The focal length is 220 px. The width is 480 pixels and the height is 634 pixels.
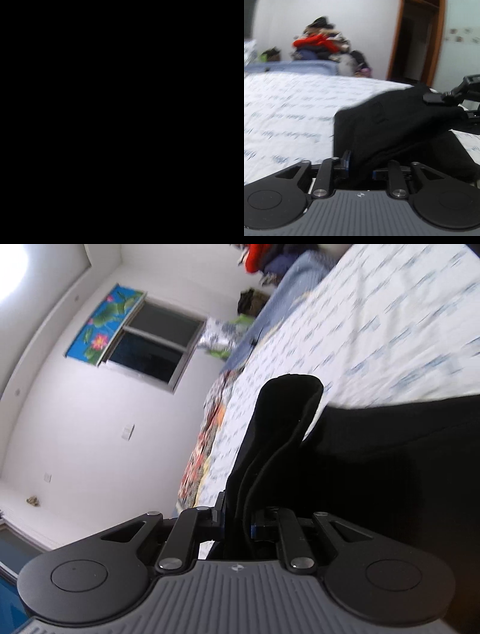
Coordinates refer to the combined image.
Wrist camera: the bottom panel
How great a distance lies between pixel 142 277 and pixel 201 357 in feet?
5.624

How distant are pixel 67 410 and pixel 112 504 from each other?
1.211m

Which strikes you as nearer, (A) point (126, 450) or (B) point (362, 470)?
(B) point (362, 470)

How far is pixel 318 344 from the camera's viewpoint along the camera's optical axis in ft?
1.240

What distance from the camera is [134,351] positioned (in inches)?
91.56

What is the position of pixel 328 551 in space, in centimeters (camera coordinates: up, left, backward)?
(-3.5, -3.0, -6.6)

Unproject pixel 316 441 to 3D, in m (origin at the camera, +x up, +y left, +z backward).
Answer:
(0.005, -0.093, -0.256)

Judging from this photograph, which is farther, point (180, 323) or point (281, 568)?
point (180, 323)

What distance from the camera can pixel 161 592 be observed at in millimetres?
46

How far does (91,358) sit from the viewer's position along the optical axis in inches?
84.13

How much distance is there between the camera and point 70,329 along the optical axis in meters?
2.044

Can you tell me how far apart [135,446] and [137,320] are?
1.647 m

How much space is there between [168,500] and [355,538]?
242.0cm

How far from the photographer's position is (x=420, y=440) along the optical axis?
130 mm

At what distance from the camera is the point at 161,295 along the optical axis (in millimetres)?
2432

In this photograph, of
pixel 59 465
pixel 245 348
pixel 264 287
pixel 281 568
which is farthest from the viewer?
pixel 264 287

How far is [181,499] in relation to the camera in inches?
56.78
